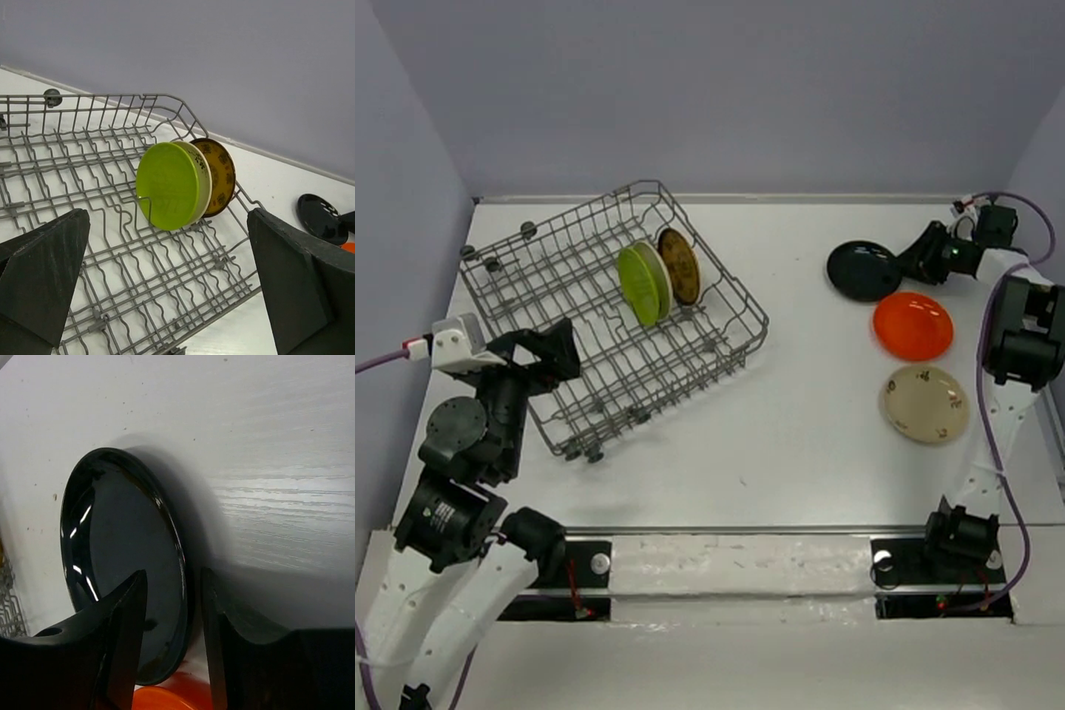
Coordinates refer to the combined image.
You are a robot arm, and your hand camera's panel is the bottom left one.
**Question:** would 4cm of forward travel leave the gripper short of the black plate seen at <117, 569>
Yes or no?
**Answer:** no

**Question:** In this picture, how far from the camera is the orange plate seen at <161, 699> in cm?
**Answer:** approximately 16.7cm

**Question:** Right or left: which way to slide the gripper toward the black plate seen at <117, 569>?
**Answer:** left

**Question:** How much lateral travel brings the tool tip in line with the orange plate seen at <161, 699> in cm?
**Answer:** 0.8cm left

